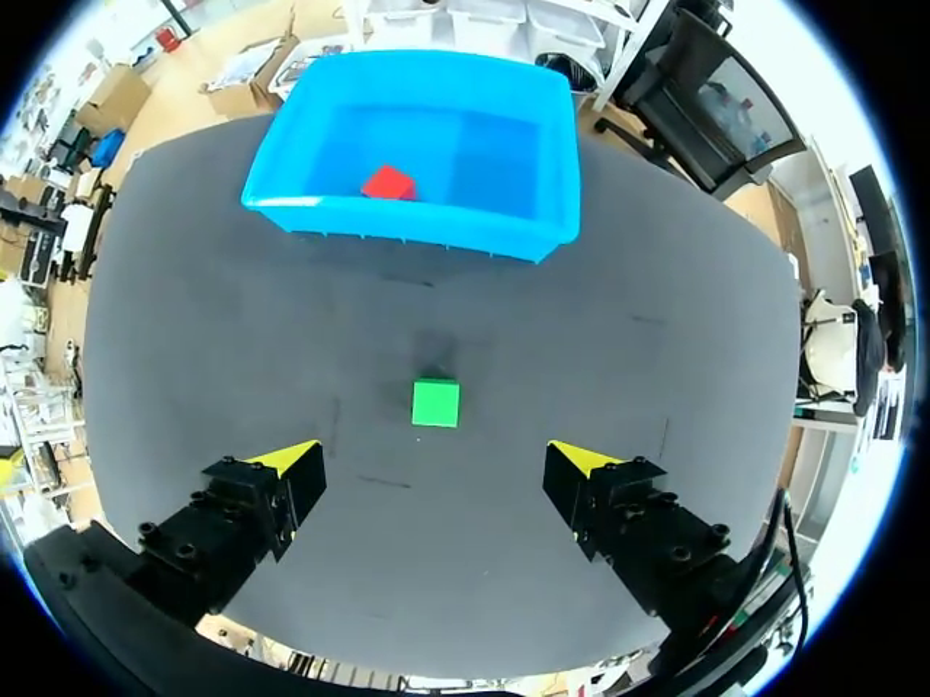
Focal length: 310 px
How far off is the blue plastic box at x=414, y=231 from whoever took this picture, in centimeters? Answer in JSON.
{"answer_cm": 20}
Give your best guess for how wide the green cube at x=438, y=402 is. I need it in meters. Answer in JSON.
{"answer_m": 0.03}
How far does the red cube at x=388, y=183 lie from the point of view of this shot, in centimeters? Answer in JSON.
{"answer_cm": 20}
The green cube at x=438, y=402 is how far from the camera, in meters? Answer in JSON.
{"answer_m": 0.20}
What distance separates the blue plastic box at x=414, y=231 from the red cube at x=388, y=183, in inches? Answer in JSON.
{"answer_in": 2}
